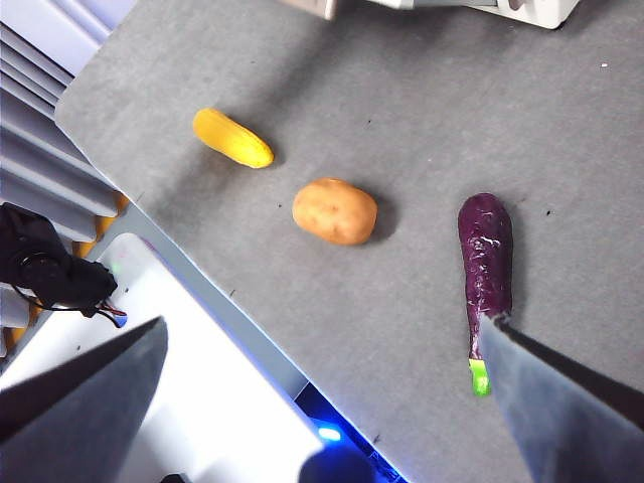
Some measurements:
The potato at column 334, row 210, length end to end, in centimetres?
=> 8.4 cm
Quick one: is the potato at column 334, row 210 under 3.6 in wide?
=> yes
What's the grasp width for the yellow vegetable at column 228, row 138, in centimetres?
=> 3.9 cm
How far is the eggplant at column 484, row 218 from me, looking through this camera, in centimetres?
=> 38.6 cm
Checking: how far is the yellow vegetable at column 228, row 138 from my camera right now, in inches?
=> 21.3 in
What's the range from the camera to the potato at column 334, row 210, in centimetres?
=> 43.0 cm
